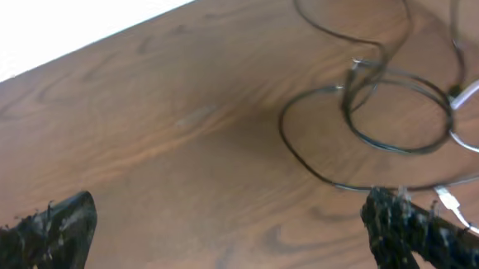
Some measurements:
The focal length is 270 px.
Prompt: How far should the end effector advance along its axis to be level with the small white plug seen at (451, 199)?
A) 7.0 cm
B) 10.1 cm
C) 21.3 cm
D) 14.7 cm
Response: C) 21.3 cm

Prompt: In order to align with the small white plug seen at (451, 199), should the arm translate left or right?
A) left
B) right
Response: B) right

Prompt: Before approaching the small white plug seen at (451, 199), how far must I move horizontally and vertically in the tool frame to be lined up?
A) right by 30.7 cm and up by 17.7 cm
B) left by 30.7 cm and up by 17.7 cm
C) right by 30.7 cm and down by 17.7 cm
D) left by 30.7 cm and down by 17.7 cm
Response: C) right by 30.7 cm and down by 17.7 cm

